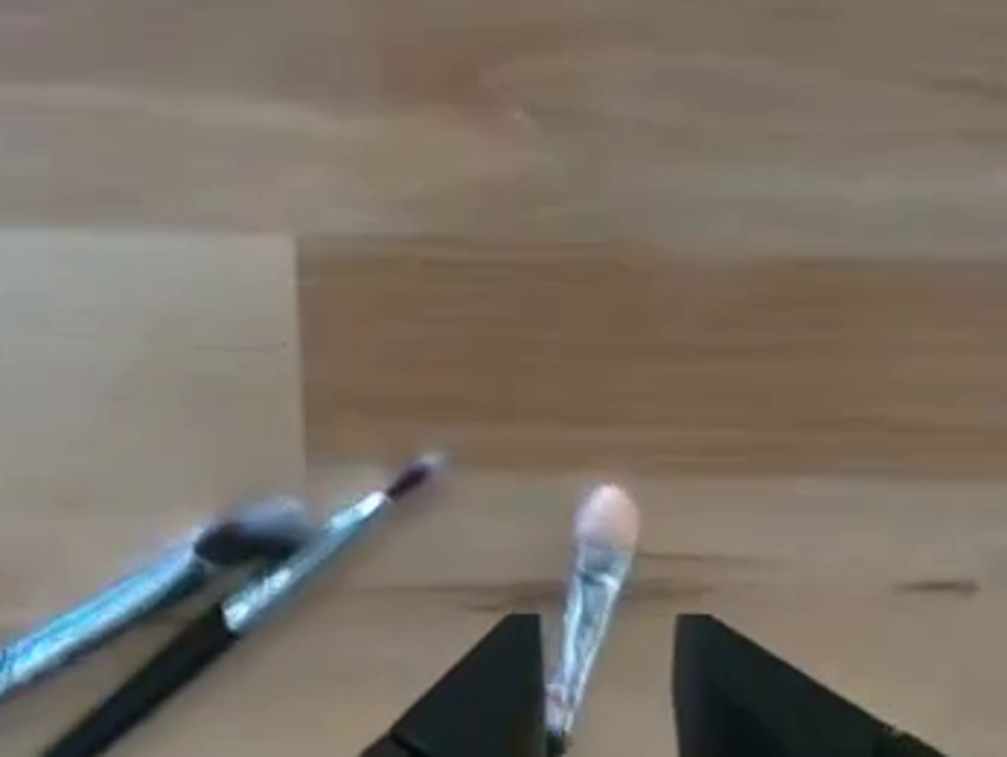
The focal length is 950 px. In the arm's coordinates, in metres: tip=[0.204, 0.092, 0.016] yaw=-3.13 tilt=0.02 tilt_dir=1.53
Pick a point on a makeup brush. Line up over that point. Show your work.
Makeup brush: pixel (609, 510)
Where the gripper would land: (603, 531)
Offset right in the picture ≈ 0.001 m
Offset up in the picture ≈ 0.003 m
Picture right, in the arm's axes = (cos(yaw), sin(yaw)) = (cos(-3.13), sin(-3.13)) = (-1.000, -0.012)
Picture up, in the arm's axes = (-sin(yaw), cos(yaw)) = (0.012, -1.000)
Move = offset right × picture right + offset up × picture up = 0.001 × (-1.000, -0.012) + 0.003 × (0.012, -1.000) = (-0.001, -0.003) m
Target = tip + move = (0.204, 0.092) + (-0.001, -0.003) = (0.203, 0.089) m
Distance to move = √((-0.001)² + (-0.003)²) = 0.003 m
Already lined up (within 0.02 m)? 0.003 < 0.02, so yes
